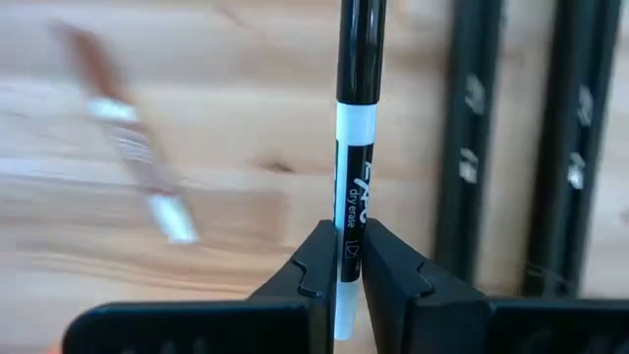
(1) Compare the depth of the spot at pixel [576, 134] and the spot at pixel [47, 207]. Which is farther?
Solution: The spot at pixel [47, 207].
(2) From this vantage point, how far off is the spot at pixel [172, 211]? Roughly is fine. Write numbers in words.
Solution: Nineteen centimetres.
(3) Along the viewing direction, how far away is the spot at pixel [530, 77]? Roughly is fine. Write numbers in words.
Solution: Seventeen centimetres.
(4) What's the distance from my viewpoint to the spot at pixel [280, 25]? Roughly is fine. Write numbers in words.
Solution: Eighteen centimetres.
